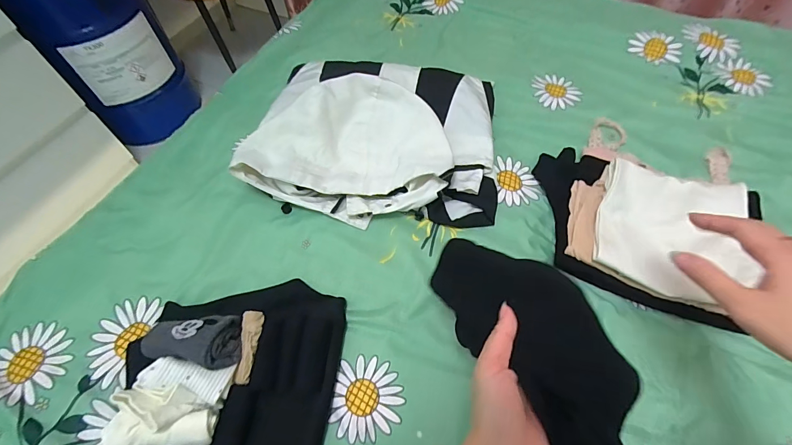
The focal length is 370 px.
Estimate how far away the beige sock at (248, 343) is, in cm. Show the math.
Endpoints: (253, 310), (243, 385)
True span ≈ 8.5 cm
Span in the image = √((253 - 243)² + (385 - 310)²) = 76 px
Depth = focal length · true span / span in the image = 370 · 8.5 / 76 = 41.4 cm
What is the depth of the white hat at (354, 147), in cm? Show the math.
Endpoints: (231, 159), (452, 157)
True span ≈ 33.9 cm
Span in the image = √((452 - 231)² + (159 - 157)²) = 221 px
Depth = focal length · true span / span in the image = 370 · 33.9 / 221 = 56.8 cm
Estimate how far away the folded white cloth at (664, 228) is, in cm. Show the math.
Endpoints: (593, 260), (756, 261)
True span ≈ 20.9 cm
Span in the image = √((756 - 593)² + (261 - 260)²) = 163 px
Depth = focal length · true span / span in the image = 370 · 20.9 / 163 = 47.4 cm
